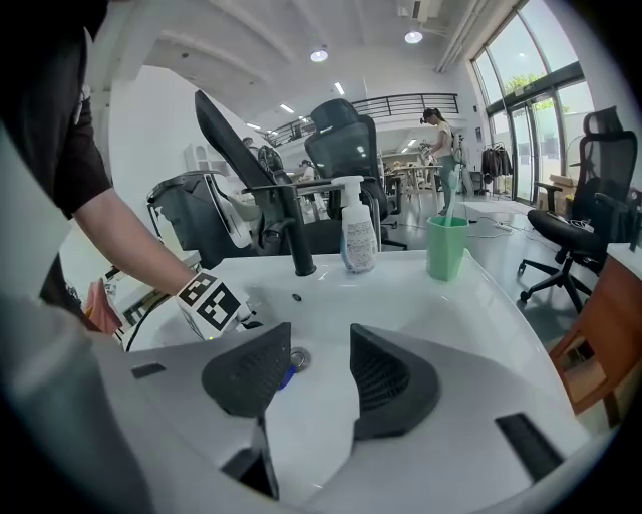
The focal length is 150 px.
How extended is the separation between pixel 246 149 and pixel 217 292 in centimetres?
33.0

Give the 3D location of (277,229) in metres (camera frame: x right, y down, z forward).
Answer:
(-0.061, -0.032, 0.201)

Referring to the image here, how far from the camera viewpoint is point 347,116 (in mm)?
666

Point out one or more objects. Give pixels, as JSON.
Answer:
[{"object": "bottle", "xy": [286, 377]}]

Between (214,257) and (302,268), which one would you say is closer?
(302,268)

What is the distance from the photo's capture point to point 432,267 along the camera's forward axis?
0.216m

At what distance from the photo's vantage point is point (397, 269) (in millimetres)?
260

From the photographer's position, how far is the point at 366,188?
0.457 metres

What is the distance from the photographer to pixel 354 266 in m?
0.259

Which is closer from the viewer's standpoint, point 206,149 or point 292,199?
point 292,199

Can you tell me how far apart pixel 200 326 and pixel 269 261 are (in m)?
0.261

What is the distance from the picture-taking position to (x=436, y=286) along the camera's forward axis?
0.202m

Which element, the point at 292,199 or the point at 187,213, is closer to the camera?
the point at 292,199

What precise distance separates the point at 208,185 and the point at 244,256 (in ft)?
2.403

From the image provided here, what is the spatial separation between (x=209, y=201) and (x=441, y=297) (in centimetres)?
150.8

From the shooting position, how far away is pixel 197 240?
100.5cm

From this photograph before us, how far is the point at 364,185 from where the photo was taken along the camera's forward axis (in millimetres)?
450

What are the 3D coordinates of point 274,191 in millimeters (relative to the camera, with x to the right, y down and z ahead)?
(-85, -110, 253)
